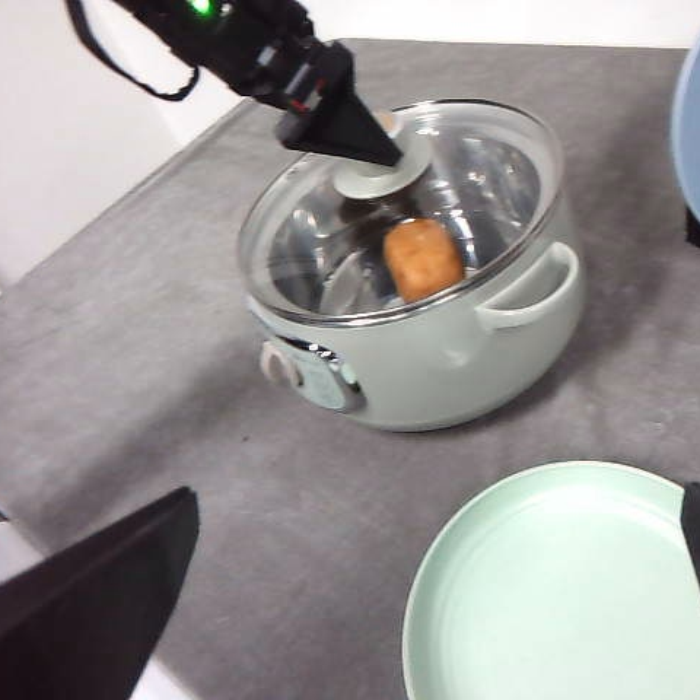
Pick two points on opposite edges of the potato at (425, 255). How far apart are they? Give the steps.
Real span ≈ 5.3 cm
Edges: (390, 269), (455, 244)
Span in pixels = √((455 − 390)² + (269 − 244)²) = 70 px
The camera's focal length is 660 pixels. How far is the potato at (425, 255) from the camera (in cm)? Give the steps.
Depth = focal length × real span ÷ span in pixels = 660 × 5.3 ÷ 70 = 50.0 cm
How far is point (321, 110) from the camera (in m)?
0.399
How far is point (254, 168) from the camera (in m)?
0.852
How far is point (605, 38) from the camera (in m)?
0.803
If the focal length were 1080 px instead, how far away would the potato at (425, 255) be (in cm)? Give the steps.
Depth = focal length × real span ÷ span in pixels = 1080 × 5.3 ÷ 70 = 81.8 cm
